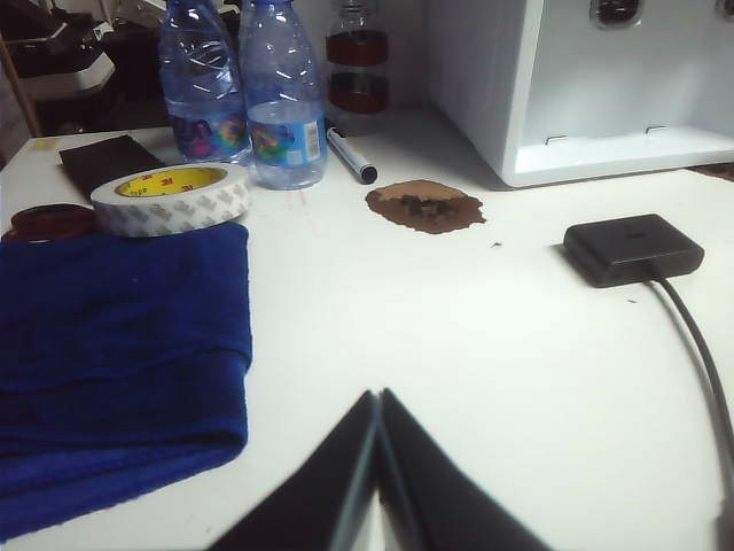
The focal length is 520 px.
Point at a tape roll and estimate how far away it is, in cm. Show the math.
Pixel: (174, 200)
Edge pixels: (95, 215), (246, 186)
Apparent size = √((246 - 95)² + (215 - 186)²) = 154 px
Actual size ≈ 10.7 cm
Depth = focal length · actual size / apparent size = 520 · 10.7 / 154 = 36.1 cm
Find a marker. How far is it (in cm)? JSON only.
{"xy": [356, 160], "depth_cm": 48.2}
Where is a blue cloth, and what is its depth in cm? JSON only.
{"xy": [126, 343], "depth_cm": 28.4}
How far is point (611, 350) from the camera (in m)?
0.30
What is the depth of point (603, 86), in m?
0.45
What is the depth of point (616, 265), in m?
0.33
